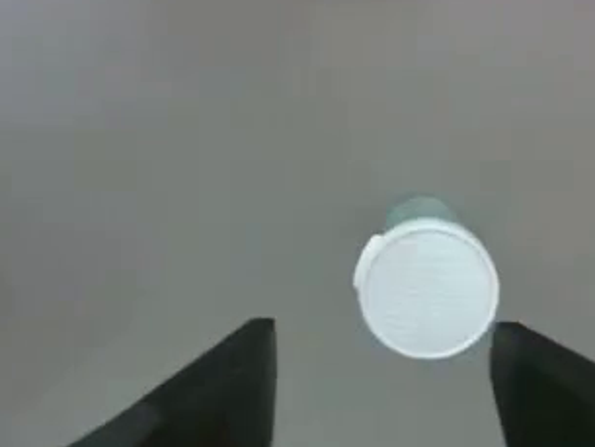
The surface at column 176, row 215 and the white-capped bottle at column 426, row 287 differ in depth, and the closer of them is the white-capped bottle at column 426, row 287.
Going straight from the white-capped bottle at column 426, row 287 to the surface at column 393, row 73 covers seven centimetres.
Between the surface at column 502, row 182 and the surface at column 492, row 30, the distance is four centimetres.
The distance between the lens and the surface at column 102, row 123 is nineteen centimetres.
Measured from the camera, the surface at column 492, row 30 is seventeen centimetres away.
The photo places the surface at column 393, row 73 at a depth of seventeen centimetres.
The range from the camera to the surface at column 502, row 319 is eighteen centimetres.
